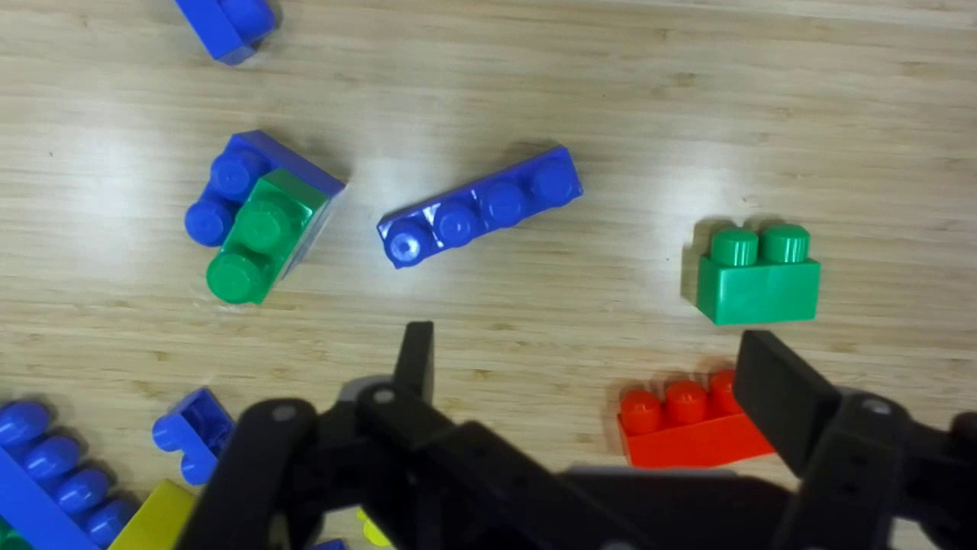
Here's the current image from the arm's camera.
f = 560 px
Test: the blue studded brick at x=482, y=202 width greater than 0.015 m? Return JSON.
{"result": true}
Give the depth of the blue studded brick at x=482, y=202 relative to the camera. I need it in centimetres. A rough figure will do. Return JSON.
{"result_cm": 34}
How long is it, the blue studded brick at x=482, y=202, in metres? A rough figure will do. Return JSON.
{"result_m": 0.12}
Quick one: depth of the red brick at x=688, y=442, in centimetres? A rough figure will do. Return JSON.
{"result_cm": 41}
